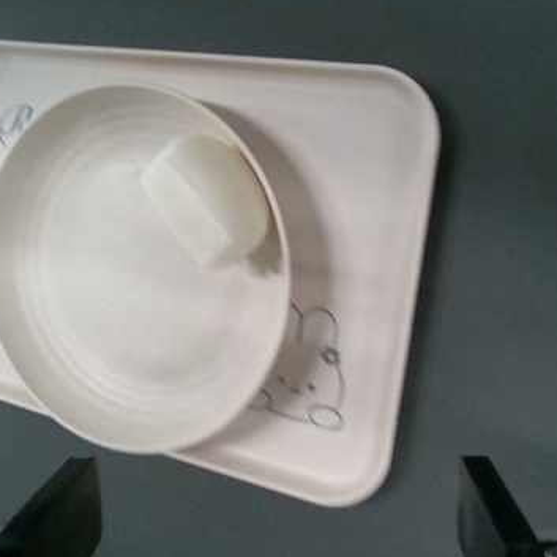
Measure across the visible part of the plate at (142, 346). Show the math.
Actual span ≈ 20.1 cm
Opposite edges: (136, 85), (136, 452)
Span in the image = 452 - 85 = 367 px
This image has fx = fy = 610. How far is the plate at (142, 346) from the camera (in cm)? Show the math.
Distance = focal length * actual span / span in the image = 610 * 20.1 / 367 = 33.4 cm
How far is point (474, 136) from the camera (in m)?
0.287
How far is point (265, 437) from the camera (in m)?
0.336
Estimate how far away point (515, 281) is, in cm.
28.7
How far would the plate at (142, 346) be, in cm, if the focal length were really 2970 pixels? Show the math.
Distance = focal length * actual span / span in the image = 2970 * 20.1 / 367 = 162.7 cm
